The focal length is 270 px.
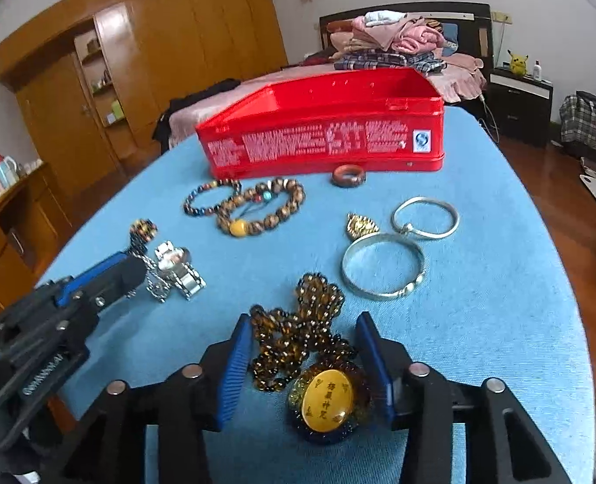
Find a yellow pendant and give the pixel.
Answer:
(328,399)

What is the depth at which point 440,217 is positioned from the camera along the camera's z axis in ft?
0.547

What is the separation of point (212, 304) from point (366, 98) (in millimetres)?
382

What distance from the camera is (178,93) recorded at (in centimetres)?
261.1

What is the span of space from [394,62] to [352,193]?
1298 millimetres

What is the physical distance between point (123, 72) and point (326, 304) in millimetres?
3359

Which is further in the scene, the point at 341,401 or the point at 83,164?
the point at 83,164

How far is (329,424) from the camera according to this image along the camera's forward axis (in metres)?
0.079

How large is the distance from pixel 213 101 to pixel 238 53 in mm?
2213

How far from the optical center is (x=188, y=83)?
2.624m

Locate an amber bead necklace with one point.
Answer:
(304,333)

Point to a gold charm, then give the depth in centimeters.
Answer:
[361, 225], 17.4 centimeters

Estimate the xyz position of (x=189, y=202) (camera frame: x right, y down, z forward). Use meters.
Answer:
(-0.113, -0.041, 0.262)

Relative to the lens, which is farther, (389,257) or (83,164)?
(83,164)

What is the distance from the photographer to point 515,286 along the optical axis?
0.111 meters

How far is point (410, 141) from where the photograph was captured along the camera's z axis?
20.0 cm

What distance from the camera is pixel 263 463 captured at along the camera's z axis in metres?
0.081

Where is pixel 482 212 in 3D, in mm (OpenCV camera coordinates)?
(133, -23, 160)

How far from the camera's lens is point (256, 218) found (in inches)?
8.40

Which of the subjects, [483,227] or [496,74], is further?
[496,74]
